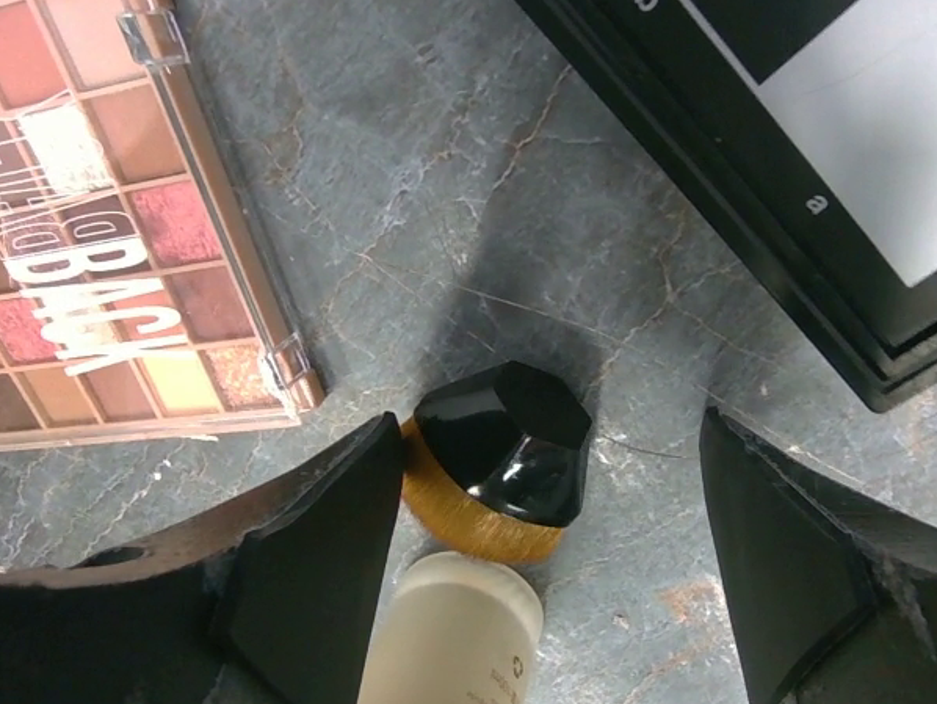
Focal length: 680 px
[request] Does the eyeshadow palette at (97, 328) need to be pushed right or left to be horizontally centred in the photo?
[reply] right
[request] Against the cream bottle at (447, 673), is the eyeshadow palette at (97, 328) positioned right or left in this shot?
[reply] left
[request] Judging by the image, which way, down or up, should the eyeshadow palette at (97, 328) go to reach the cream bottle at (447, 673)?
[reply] down
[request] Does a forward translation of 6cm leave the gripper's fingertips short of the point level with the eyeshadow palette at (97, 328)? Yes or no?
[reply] No
